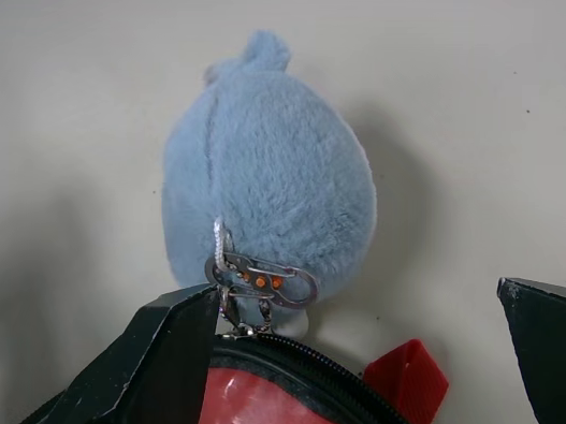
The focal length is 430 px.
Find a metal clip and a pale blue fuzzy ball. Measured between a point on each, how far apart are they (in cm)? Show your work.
Metal clip: pixel (261, 277), depth ≈ 11.8 cm
Pale blue fuzzy ball: pixel (267, 213), depth ≈ 11.5 cm
Gap in the image plane ≈ 1.8 cm
Depth gap = 11.8 - 11.5 = 0.3 cm
Distance = √(gap in the image plane² + depth gap²) = √(1.8² + 0.3²) = 1.8 cm
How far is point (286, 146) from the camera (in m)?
0.12
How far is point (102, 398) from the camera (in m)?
0.06
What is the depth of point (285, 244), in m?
0.12
